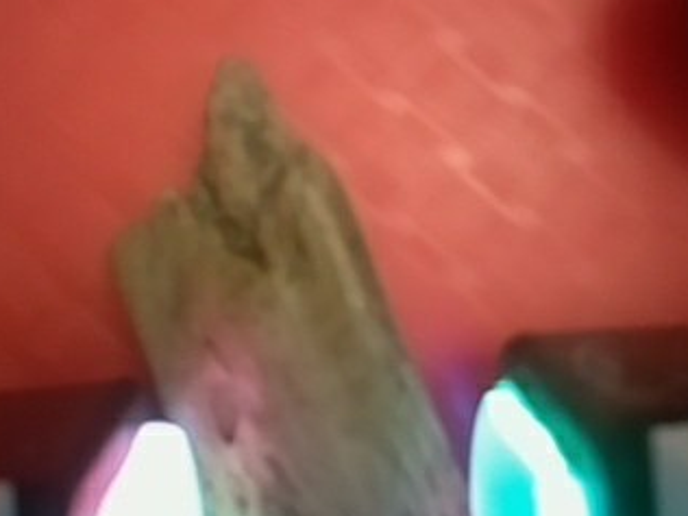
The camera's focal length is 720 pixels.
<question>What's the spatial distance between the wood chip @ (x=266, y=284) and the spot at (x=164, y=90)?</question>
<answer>Around 2.4 cm.</answer>
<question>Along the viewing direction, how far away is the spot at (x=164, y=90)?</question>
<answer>Around 7.7 cm.</answer>
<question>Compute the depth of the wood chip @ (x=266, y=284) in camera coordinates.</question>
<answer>Around 7.3 cm.</answer>
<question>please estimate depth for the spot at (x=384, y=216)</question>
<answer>Around 7.8 cm.</answer>
